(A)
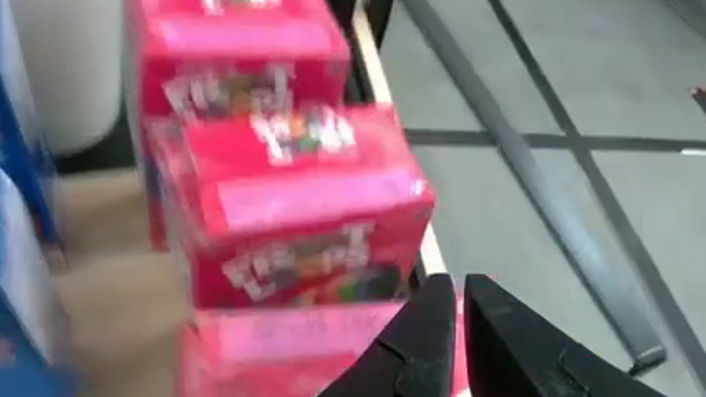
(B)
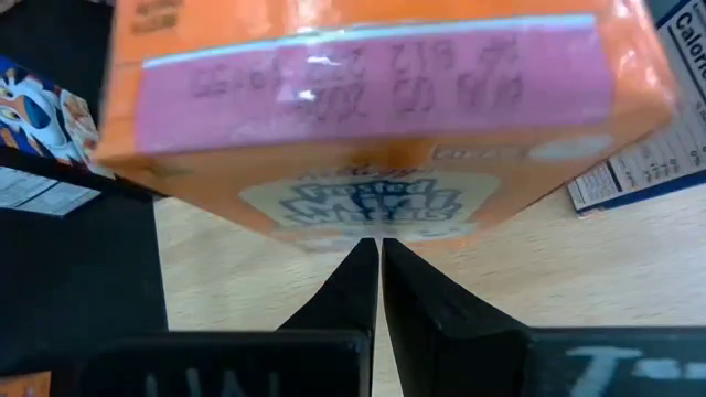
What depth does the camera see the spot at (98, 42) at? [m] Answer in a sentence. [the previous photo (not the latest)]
I'd say 0.306 metres.
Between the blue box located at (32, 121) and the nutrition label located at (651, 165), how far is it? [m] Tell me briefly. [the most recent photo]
~0.272 metres
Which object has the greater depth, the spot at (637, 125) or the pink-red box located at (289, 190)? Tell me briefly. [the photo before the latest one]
The spot at (637, 125), I'd say.
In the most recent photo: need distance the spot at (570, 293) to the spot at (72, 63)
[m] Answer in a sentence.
It comes to 0.338 metres.
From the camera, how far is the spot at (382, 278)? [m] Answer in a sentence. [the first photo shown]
I'd say 0.188 metres.
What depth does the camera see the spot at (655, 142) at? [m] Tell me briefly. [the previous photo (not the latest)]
Maybe 1.888 metres.
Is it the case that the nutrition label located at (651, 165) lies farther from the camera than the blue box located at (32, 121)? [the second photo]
no
